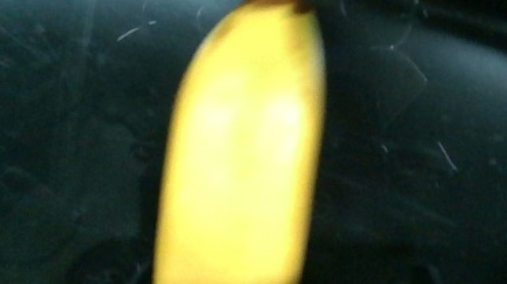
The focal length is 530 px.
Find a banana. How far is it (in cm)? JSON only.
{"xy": [239, 184], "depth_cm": 13.3}
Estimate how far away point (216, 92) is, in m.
0.13
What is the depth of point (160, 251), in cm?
13.7
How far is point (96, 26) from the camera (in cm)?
15.2
